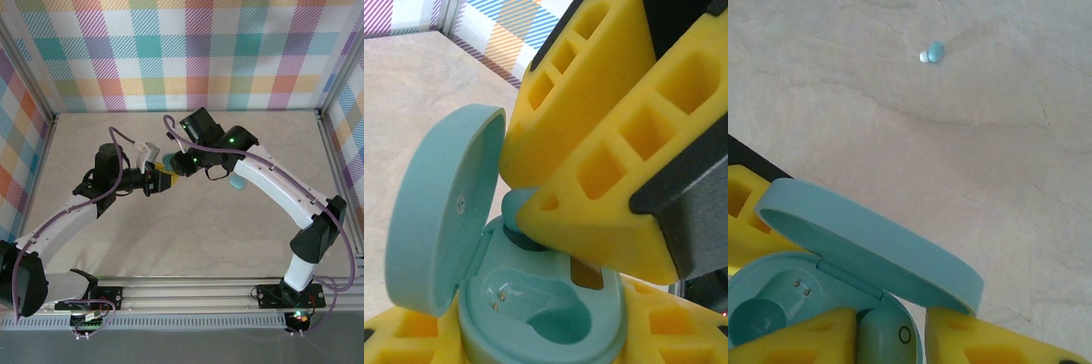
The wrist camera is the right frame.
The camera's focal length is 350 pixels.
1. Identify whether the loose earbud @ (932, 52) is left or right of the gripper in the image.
right
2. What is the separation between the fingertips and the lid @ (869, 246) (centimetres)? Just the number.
3.3
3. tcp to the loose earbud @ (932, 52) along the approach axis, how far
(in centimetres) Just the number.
33.2
